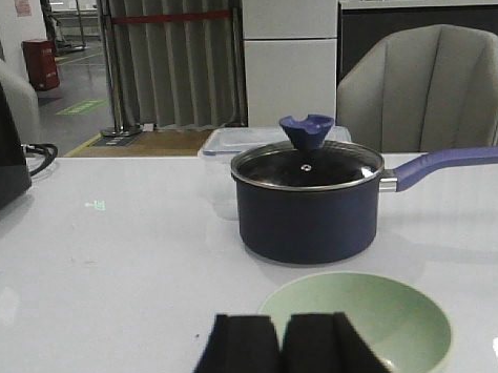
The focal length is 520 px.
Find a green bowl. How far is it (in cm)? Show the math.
Position in the image: (398, 322)
Endpoints: (279, 288), (448, 352)
Apparent size = sqrt((448 - 279)^2 + (352 - 288)^2) = 181 px
Real size: about 13.2 cm
Depth = focal length * real size / apparent size = 520 * 13.2 / 181 = 37.9 cm
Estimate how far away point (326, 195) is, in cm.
51.3
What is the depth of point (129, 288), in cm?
52.2
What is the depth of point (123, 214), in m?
0.697
